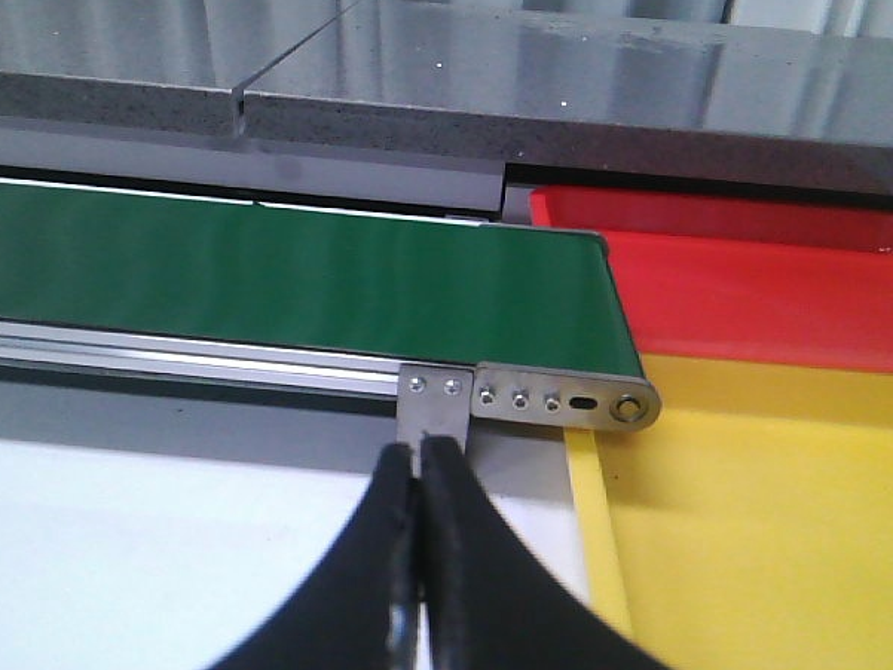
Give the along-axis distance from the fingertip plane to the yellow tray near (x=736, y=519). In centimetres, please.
18.5 cm
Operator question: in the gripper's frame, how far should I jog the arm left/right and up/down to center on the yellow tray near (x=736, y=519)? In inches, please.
5.7 in right, 5.6 in down
